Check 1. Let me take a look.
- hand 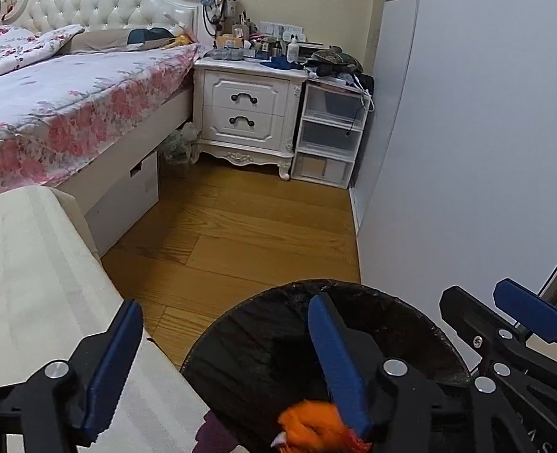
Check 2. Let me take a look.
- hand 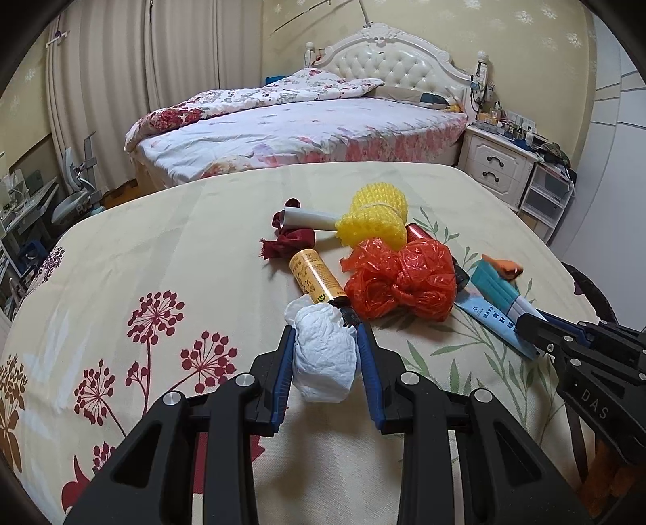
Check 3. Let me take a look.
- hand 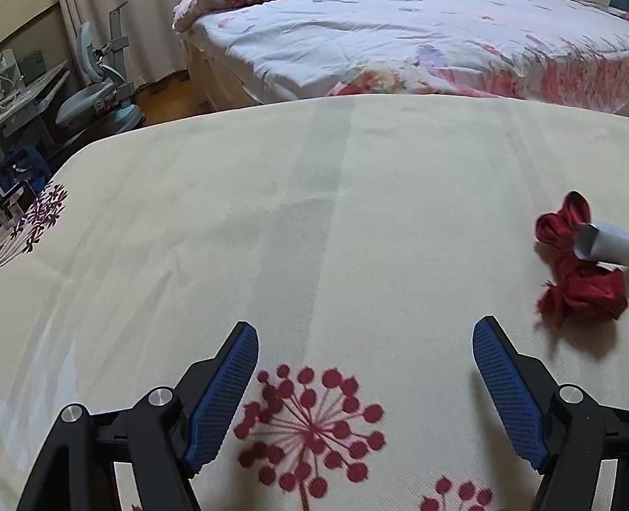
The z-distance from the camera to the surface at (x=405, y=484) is 9.8 centimeters.
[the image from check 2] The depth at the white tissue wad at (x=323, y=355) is 10.3 centimeters.
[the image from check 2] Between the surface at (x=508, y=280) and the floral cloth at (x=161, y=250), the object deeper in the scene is the floral cloth at (x=161, y=250).
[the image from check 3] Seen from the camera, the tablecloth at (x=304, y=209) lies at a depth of 19.1 centimeters.
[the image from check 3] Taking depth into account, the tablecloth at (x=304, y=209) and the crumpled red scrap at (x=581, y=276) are 14.5 centimeters apart.
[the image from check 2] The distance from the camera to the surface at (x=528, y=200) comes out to 123.1 centimeters.
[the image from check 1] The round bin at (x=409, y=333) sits 32.4 centimeters from the camera.
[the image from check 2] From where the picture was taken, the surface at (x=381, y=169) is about 34.5 centimeters away.
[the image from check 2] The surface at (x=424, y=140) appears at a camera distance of 90.1 centimeters.
